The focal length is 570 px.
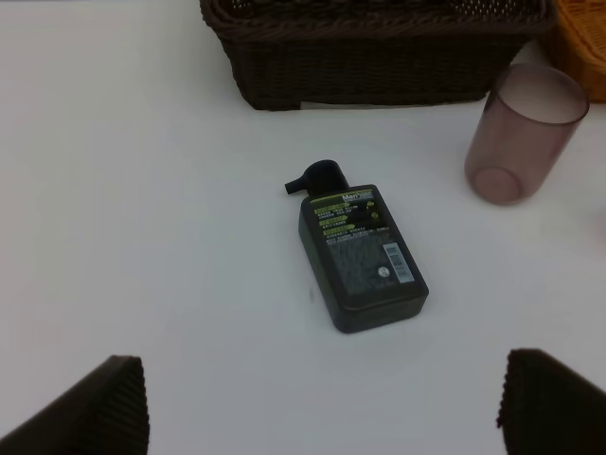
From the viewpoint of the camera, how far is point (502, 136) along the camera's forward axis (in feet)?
1.399

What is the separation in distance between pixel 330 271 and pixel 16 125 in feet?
1.037

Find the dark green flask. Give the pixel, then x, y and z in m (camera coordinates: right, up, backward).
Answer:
(360, 257), at (0.036, -0.019, -0.395)

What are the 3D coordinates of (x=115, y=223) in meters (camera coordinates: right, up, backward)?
(-0.148, 0.005, -0.446)

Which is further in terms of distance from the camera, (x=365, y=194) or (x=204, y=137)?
(x=204, y=137)

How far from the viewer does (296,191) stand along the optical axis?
1.552 ft

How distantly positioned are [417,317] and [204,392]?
0.511 feet

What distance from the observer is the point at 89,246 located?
0.432 meters

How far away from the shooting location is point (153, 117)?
20.57 inches

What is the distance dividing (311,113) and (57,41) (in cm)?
27.0

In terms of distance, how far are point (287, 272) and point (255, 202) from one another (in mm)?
73

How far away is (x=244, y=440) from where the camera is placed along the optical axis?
352 mm

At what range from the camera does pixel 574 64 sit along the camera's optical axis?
0.532m

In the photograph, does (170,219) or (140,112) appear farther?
(140,112)

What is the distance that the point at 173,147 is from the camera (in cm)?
50.1

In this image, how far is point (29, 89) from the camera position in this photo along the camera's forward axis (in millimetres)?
534

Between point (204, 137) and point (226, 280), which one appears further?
point (204, 137)

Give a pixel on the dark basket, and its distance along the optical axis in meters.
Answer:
(378, 66), 0.495 meters

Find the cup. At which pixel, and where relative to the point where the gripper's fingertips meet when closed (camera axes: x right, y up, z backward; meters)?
(523, 134), offset (0.150, 0.098, -0.289)

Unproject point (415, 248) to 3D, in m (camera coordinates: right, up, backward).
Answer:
(0.084, -0.015, -0.450)
